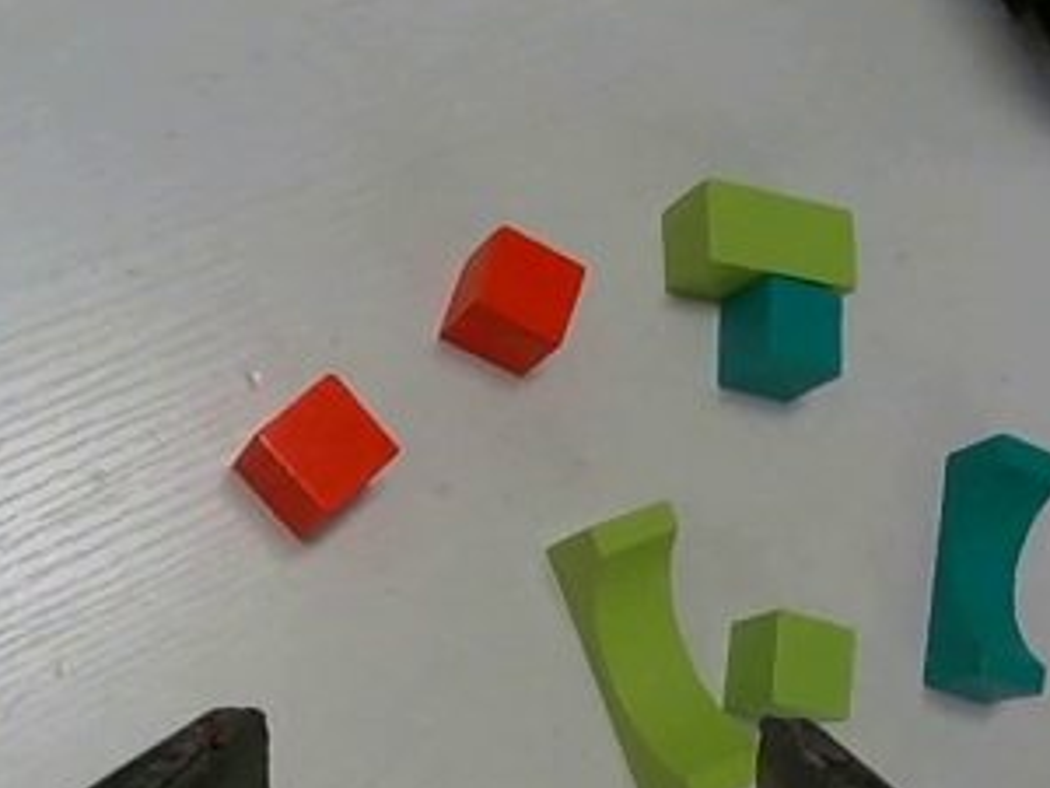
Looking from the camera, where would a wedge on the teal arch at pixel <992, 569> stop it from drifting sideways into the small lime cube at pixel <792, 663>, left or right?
left

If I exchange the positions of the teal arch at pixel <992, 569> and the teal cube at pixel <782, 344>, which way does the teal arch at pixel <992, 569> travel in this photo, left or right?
left

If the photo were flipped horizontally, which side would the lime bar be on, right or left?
left

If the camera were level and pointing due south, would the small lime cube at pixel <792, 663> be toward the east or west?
west

